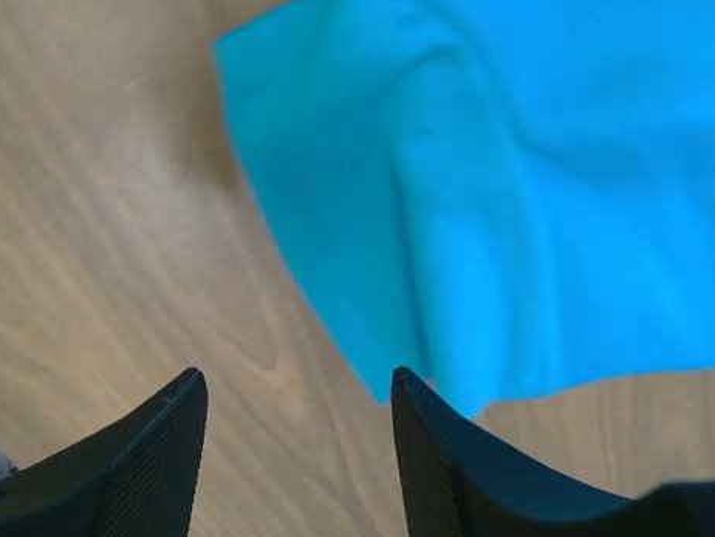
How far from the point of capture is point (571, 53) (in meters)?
0.187

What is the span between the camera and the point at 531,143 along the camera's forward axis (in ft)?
0.656

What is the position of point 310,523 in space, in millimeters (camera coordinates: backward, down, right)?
(-280, 121, -22)

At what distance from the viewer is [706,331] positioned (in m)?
0.249

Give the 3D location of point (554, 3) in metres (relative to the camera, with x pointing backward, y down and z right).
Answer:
(-0.179, -0.075, 0.056)

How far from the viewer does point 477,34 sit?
0.593ft

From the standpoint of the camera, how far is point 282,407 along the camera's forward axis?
0.242m

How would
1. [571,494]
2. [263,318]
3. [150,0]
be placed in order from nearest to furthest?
[571,494] < [150,0] < [263,318]

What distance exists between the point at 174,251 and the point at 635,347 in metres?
0.184

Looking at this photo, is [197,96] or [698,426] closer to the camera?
[197,96]

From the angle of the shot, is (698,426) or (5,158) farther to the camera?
(698,426)

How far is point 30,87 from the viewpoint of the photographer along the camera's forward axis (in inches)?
6.66

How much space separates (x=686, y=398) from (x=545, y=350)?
8.1 centimetres

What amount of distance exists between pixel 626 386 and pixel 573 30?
0.498 feet

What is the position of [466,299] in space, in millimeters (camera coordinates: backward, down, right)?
(-220, 11, 39)

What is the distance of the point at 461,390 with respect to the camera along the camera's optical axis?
0.236 meters

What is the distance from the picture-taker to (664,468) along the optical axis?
0.962 ft

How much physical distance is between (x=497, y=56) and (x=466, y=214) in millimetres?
50

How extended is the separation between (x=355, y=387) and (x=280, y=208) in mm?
84

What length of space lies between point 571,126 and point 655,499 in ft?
0.586

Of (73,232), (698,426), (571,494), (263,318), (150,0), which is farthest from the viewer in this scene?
(698,426)

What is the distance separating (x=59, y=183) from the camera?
7.24 inches

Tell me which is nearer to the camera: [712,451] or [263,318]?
[263,318]
